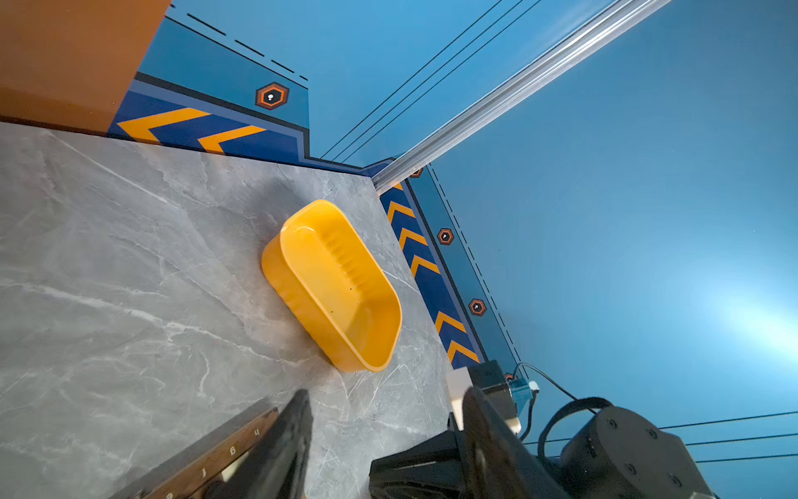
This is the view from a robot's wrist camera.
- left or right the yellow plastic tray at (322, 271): left
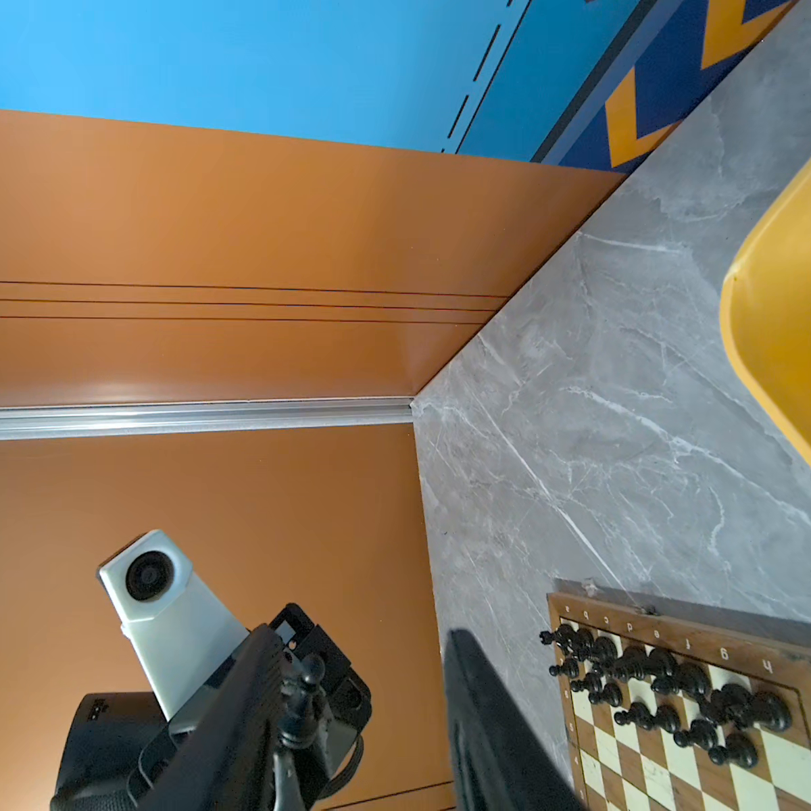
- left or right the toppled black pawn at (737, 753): right
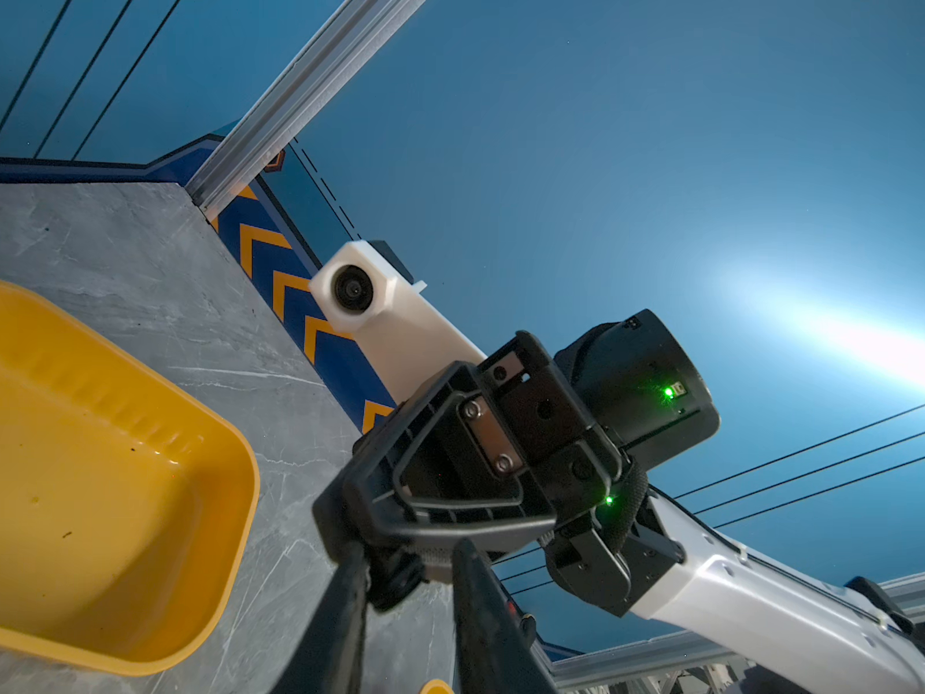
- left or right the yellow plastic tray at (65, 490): left
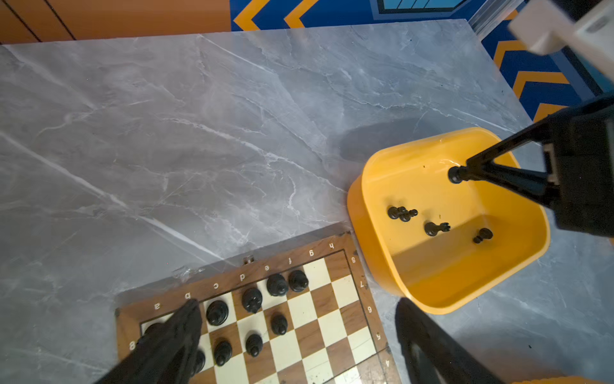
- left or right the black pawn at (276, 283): left
